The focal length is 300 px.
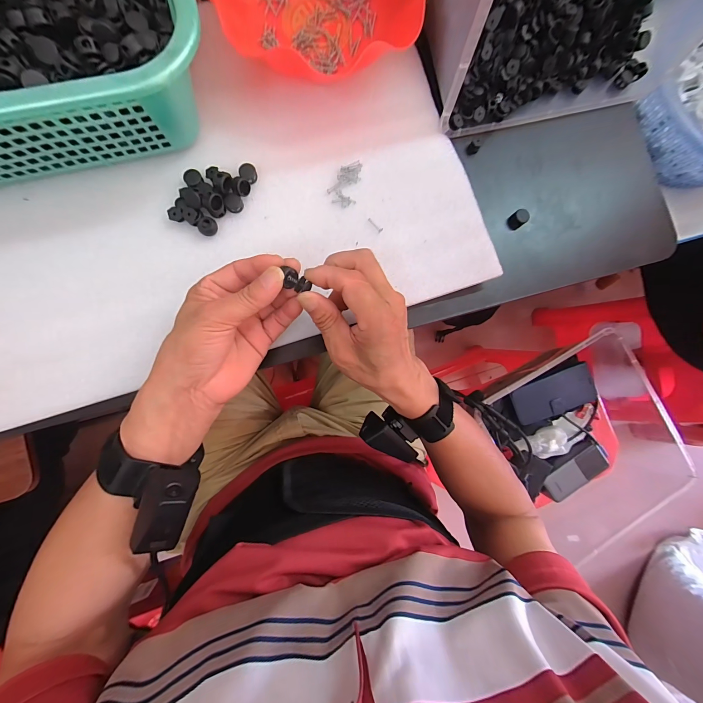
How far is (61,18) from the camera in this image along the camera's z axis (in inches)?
9.56

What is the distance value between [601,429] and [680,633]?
1.01 metres

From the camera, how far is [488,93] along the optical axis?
34.1cm

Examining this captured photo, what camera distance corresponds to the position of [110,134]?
0.844 ft

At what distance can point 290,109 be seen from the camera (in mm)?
322

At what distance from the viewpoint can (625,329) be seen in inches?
44.66

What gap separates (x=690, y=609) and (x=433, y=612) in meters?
1.47

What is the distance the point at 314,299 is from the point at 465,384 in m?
1.02

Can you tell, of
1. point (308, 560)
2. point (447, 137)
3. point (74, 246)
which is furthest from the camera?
point (447, 137)

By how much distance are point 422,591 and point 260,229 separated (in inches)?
13.88

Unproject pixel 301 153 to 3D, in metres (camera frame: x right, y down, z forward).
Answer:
(-0.053, -0.209, 0.322)

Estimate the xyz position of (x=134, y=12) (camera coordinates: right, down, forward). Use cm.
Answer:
(-18.1, -28.3, 25.4)

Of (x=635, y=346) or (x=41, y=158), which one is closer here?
(x=41, y=158)

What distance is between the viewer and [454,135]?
0.35m

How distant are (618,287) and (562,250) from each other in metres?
1.05

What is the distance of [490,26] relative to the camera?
0.31 m

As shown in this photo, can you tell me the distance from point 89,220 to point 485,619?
48.3 cm

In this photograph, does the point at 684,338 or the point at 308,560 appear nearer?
the point at 308,560

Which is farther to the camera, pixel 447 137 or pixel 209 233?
pixel 447 137

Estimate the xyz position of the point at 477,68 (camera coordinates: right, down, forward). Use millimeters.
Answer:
(137, -307, 331)

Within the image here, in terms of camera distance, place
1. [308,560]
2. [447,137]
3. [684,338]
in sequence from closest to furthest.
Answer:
[308,560]
[447,137]
[684,338]

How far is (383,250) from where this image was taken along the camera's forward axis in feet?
1.06

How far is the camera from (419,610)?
22.2 cm
